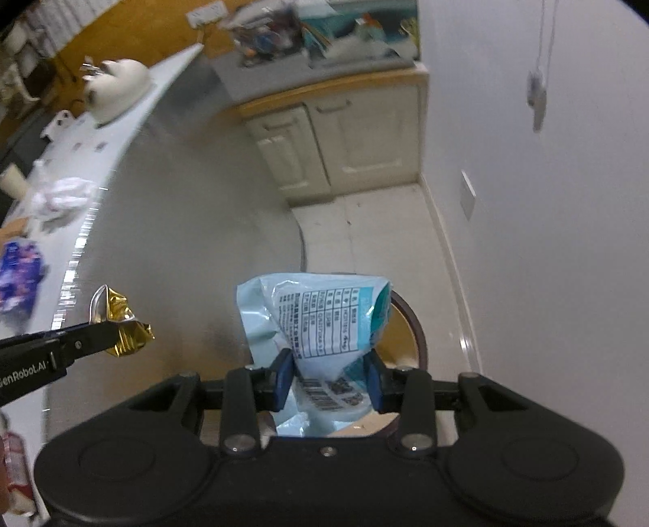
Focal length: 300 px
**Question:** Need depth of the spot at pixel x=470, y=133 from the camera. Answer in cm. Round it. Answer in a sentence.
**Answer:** In camera coordinates, the spot at pixel x=470, y=133 has a depth of 55 centimeters.

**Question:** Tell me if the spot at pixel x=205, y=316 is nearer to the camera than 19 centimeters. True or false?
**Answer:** False.

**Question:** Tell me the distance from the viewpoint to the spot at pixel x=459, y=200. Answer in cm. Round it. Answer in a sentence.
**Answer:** The depth of the spot at pixel x=459, y=200 is 73 centimeters.

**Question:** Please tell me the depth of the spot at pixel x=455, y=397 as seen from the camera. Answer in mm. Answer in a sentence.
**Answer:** The spot at pixel x=455, y=397 appears at a camera distance of 84 millimeters.

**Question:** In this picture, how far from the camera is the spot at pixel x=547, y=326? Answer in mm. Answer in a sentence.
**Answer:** The spot at pixel x=547, y=326 appears at a camera distance of 389 millimeters.

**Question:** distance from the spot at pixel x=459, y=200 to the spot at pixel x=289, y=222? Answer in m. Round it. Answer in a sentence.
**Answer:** Between the spot at pixel x=459, y=200 and the spot at pixel x=289, y=222, the distance is 0.55 meters.

